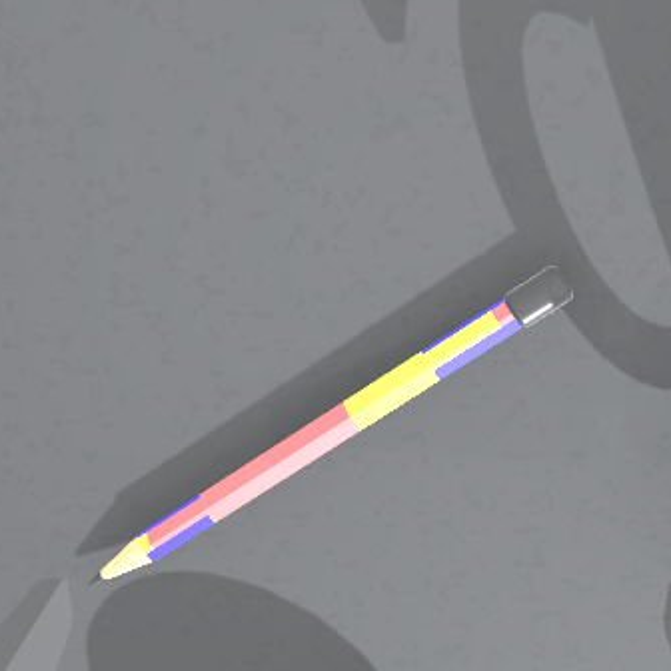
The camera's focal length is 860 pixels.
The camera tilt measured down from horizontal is 63 degrees.
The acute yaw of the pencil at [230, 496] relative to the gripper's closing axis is 35 degrees.
